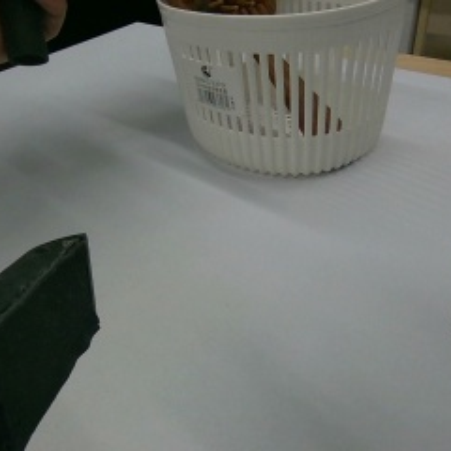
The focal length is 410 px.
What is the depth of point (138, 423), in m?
0.158
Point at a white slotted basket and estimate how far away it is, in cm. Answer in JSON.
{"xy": [284, 74], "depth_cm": 22.7}
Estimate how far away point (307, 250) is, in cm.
22.0
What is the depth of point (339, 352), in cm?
17.3
